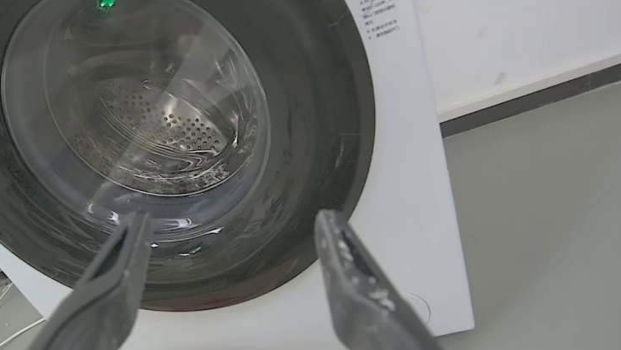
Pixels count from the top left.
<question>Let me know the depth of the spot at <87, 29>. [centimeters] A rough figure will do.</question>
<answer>41 cm</answer>
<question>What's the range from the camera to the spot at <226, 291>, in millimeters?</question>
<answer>525 mm</answer>
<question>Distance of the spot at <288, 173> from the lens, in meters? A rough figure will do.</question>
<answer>0.46 m</answer>
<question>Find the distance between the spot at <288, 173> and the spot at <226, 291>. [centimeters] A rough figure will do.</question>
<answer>19 cm</answer>
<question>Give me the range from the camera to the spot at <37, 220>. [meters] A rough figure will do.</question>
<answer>0.47 m</answer>
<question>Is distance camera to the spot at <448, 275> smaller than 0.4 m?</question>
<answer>no</answer>
